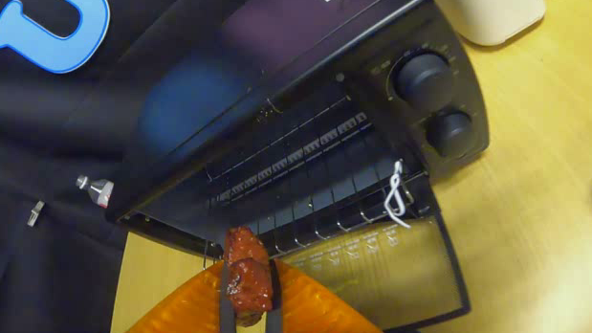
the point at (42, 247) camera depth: 74.1 cm
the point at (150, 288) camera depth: 51.9 cm
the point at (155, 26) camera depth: 59.5 cm
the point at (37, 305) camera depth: 63.4 cm
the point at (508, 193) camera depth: 23.8 cm
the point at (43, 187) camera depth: 81.4 cm
